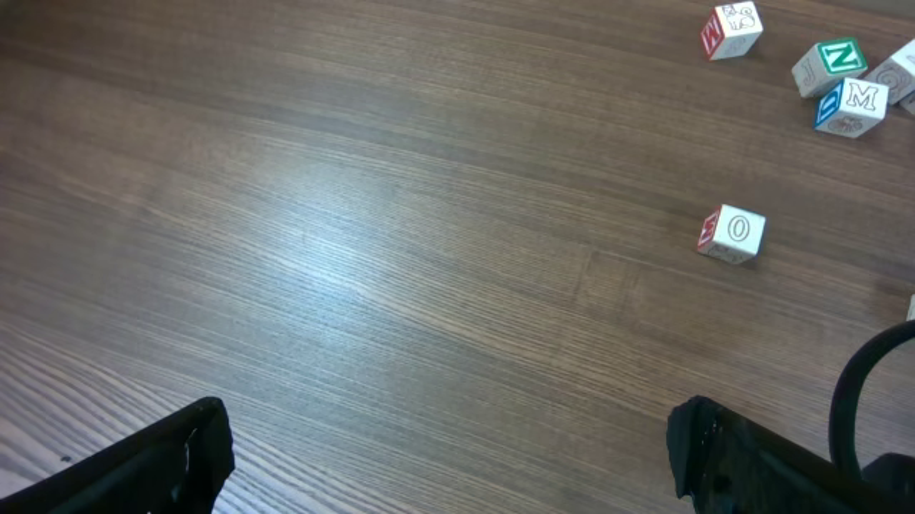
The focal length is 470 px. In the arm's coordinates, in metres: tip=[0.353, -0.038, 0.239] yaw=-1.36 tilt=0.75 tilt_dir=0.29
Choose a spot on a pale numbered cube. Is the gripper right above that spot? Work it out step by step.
Pale numbered cube: at (852, 104)
Going straight down, the gripper lands at: (481, 405)
Offset right in the image ≈ 0.278 m
Offset up in the image ≈ 0.216 m
Image right, in the arm's axes = (cos(yaw), sin(yaw)) = (cos(-1.36), sin(-1.36)) = (0.209, -0.978)
Image up, in the arm's axes = (-sin(yaw), cos(yaw)) = (0.978, 0.209)
Move = offset right × image right + offset up × image up = 0.278 × (0.209, -0.978) + 0.216 × (0.978, 0.209) = (0.269, -0.227) m
Goal = tip + move = (0.353, -0.038) + (0.269, -0.227) = (0.622, -0.265) m
Distance to move = √(0.269² + (-0.227)²) = 0.352 m
Lined up (within 0.02 m)? 0.352 ≥ 0.02, so no
